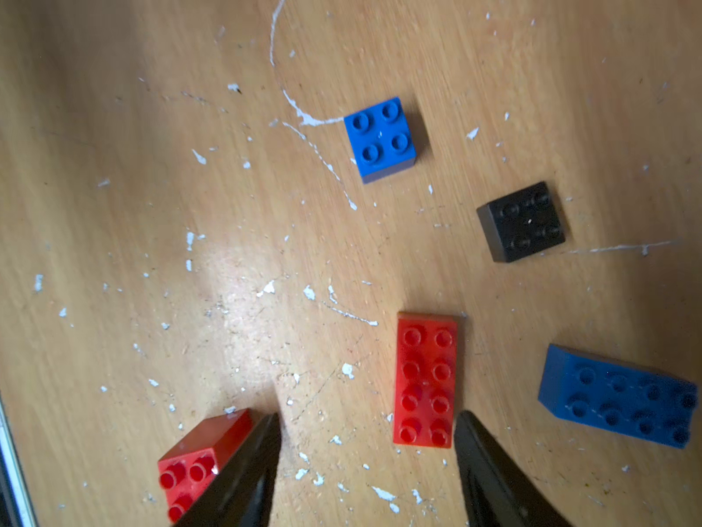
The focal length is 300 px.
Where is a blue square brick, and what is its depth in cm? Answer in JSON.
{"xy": [376, 127], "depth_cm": 15.6}
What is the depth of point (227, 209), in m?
0.183
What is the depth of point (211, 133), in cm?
18.3
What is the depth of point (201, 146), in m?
0.183
